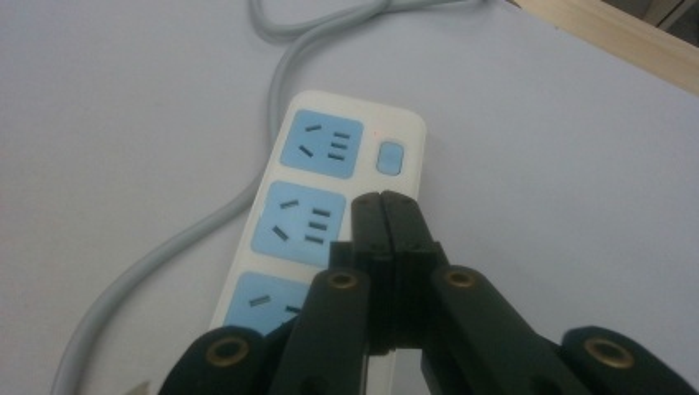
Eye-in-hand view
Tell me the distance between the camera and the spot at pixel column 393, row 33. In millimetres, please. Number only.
248
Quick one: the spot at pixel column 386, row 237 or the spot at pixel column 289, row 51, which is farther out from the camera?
spot at pixel column 289, row 51
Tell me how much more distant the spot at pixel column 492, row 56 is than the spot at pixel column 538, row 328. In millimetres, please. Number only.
76
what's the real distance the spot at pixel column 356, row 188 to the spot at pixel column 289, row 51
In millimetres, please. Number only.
111
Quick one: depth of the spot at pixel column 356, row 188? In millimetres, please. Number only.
162
